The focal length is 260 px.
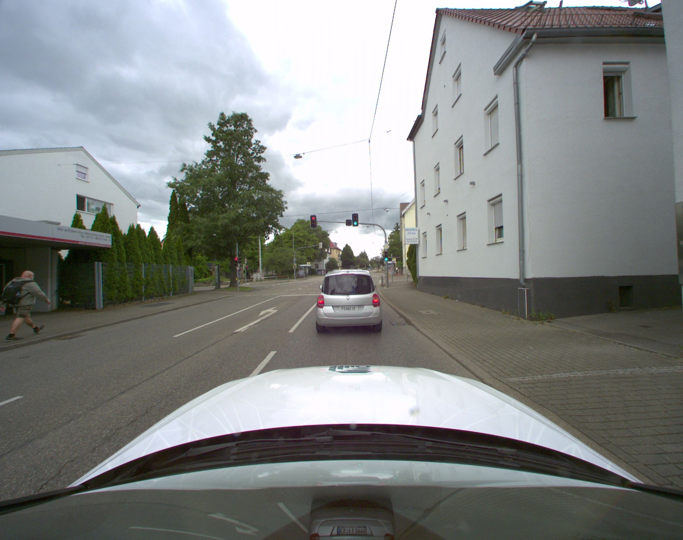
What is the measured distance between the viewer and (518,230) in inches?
268

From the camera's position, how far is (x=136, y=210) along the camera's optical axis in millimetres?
28031

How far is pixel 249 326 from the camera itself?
285 inches

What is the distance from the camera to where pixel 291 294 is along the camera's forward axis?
58.8 feet

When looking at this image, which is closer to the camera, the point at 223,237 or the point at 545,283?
the point at 545,283

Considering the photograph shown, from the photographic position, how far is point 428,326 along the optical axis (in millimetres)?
6557

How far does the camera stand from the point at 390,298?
12.7 metres

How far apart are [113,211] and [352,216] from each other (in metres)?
24.3

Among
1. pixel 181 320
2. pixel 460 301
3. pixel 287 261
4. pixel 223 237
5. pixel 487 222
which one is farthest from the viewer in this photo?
pixel 287 261

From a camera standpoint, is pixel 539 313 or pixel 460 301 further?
pixel 460 301

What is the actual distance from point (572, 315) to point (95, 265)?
18.2 m

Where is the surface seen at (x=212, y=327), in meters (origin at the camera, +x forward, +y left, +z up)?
(7.39, 3.86, -1.69)

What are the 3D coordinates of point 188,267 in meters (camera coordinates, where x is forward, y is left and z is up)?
(18.92, 11.70, 0.09)

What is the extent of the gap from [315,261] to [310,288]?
5656 centimetres

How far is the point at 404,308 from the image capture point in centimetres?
922

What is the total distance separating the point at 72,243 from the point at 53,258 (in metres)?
2.98

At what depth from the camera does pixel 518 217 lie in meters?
6.71

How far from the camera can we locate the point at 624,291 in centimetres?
663

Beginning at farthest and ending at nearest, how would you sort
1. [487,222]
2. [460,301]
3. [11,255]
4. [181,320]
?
[11,255] > [460,301] > [181,320] > [487,222]

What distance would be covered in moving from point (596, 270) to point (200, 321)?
11665 mm

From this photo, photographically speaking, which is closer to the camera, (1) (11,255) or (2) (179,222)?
(1) (11,255)

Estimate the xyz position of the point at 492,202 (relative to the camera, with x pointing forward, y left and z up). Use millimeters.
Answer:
(8217, -4688, 2105)

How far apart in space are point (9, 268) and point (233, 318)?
1068 cm
